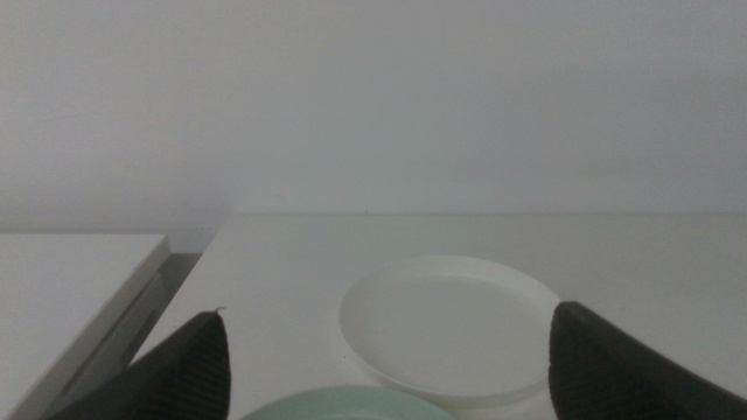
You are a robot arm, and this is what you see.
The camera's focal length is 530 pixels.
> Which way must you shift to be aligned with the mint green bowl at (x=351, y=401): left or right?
It's left for the mint green bowl at (x=351, y=401).
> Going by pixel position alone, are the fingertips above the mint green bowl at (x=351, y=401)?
Yes.
